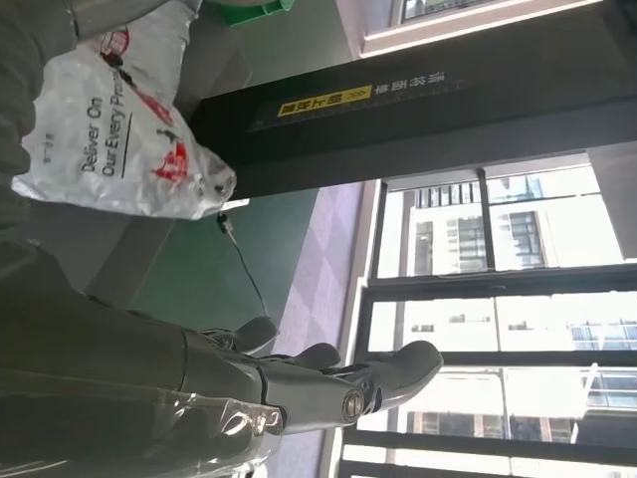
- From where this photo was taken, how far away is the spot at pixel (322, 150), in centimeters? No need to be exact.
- 35cm
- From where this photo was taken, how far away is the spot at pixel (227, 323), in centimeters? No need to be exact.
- 54cm
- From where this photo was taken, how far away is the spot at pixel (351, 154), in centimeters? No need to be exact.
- 35cm
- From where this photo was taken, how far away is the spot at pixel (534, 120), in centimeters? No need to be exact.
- 30cm
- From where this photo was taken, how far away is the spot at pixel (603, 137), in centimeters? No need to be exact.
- 30cm
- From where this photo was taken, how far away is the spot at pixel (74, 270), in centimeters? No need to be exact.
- 33cm
